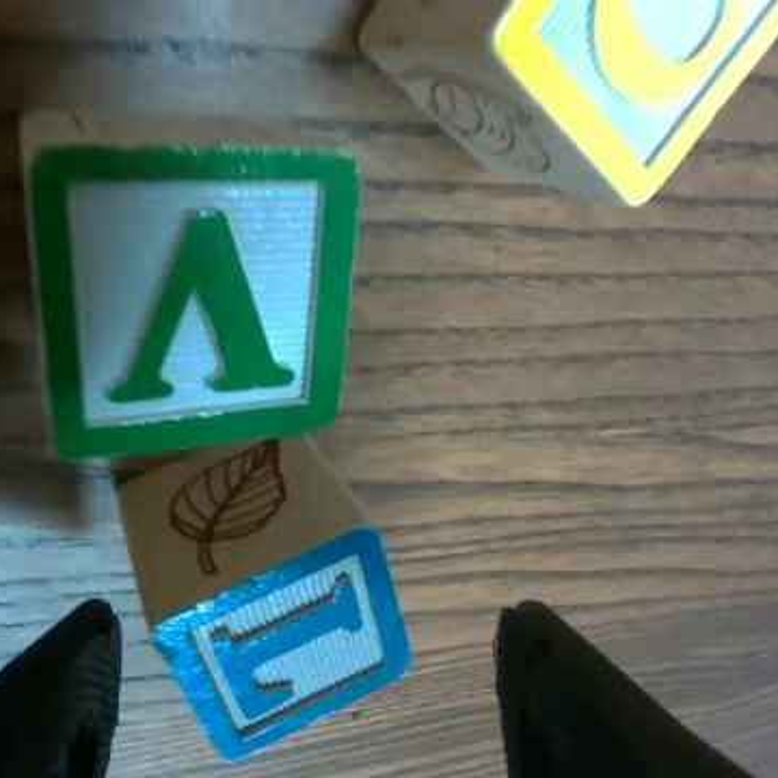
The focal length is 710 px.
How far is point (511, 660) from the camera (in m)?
0.090
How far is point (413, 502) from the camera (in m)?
0.128
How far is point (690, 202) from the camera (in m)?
0.122
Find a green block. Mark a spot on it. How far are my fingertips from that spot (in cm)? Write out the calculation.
Where the fingertips would meet: at (296, 639), depth ~ 9.5 cm
Green block: at (193, 236), depth ~ 6.2 cm
Ahead = object depth - fingertip depth = 6.2 - 9.5 = -3.3 cm
Right of the fingertips ~ -0.9 cm
Down from the fingertips ~ -4.7 cm
Distance = sqrt(ahead**2 + right**2 + down**2) = sqrt((-3.3)**2 + (-0.9)**2 + (-4.7)**2) = 5.8 cm
